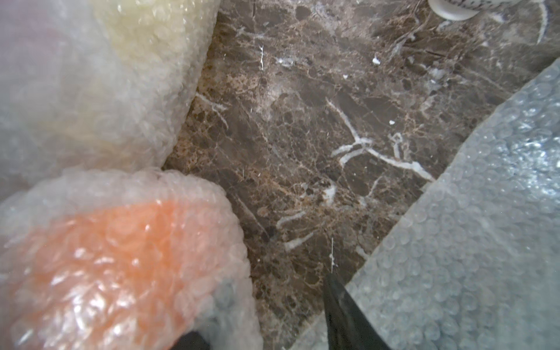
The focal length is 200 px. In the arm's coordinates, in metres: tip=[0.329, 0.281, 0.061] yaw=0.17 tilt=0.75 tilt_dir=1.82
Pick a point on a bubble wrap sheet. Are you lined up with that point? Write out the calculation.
Bubble wrap sheet: pixel (102, 62)
Going straight down, the gripper lands at: (284, 269)
Offset right in the image: about -0.089 m
Offset up in the image: about 0.101 m
Image right, in the arm's axes = (cos(yaw), sin(yaw)) = (cos(0.17), sin(0.17)) = (0.986, 0.169)
Image up, in the arm's axes = (-sin(yaw), cos(yaw)) = (-0.169, 0.986)
Move = offset right * image right + offset up * image up = -0.089 * (0.986, 0.169) + 0.101 * (-0.169, 0.986) = (-0.105, 0.085) m
New position = tip + move = (0.329, 0.281) + (-0.105, 0.085) = (0.224, 0.366) m
Length of the move = sqrt((-0.105)^2 + 0.085^2) = 0.135 m
Lined up (within 0.02 m)? 0.135 >= 0.02, so no
